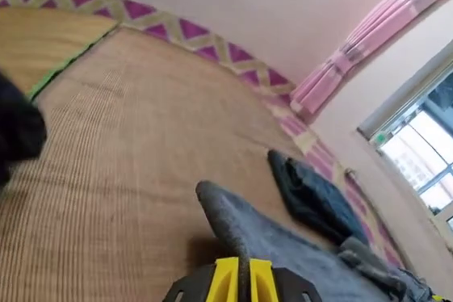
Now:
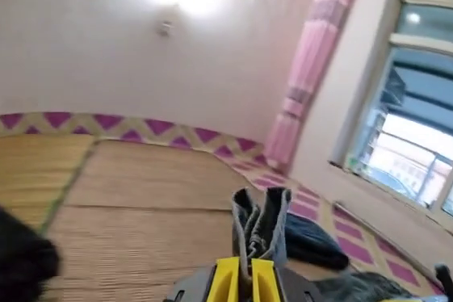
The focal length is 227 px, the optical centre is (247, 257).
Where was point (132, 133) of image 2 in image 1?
[159, 28]
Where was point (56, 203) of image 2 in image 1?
[56, 73]
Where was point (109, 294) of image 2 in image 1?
[103, 199]
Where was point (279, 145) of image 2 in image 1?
[312, 93]
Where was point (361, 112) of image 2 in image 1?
[407, 99]
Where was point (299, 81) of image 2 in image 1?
[358, 41]
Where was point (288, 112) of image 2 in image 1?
[334, 65]
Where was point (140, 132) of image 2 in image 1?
[169, 29]
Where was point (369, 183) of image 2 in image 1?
[389, 167]
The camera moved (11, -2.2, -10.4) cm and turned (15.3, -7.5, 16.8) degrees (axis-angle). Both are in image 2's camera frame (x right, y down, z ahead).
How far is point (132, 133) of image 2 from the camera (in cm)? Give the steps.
Same point in image 1: (159, 28)
Lens distortion: too large to triangulate
Depth ≈ 163.4 cm
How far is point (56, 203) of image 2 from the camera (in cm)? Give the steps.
Same point in image 1: (56, 73)
Lens distortion: too large to triangulate
Depth ≈ 57.7 cm
